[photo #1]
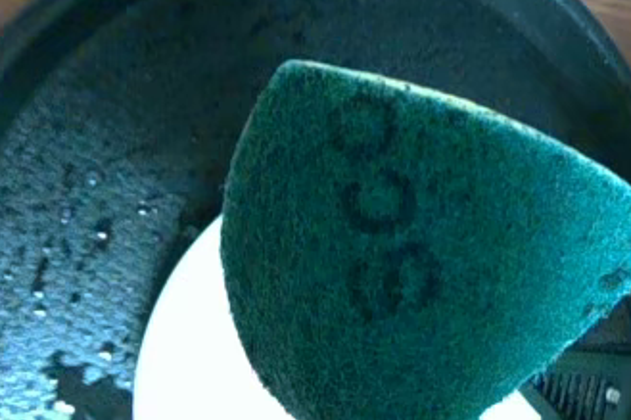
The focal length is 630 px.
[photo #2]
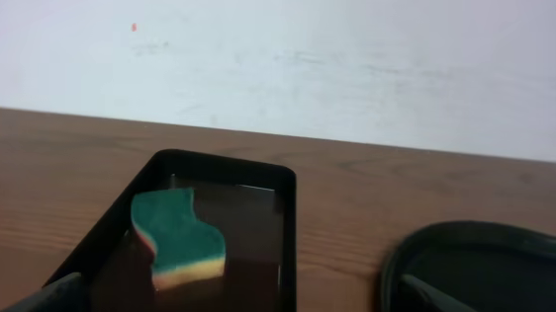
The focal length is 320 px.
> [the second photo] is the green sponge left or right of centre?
Left.
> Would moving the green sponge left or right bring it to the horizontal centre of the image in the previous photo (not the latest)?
Left.
